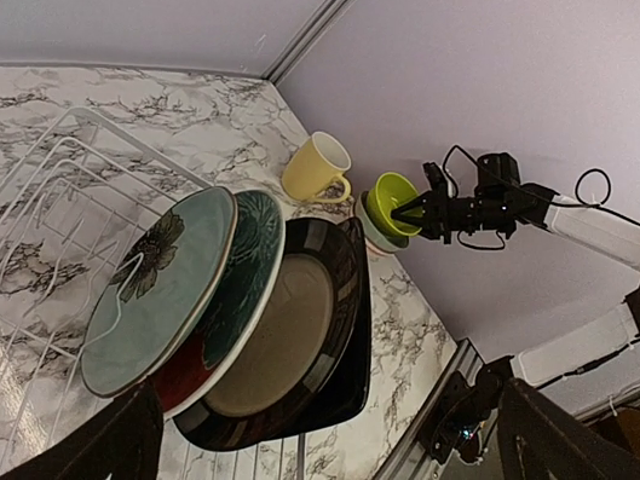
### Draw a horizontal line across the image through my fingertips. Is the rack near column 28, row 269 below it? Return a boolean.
False.

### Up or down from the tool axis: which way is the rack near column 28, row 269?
Down.

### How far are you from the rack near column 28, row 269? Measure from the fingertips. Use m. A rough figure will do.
0.37 m.

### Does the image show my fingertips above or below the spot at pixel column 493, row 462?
Above.

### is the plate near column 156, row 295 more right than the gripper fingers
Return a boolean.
False

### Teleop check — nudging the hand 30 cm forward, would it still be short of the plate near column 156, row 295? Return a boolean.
False

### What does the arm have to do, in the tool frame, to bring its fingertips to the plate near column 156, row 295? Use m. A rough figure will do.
Left by 0.12 m, then down by 0.09 m, then forward by 0.16 m.

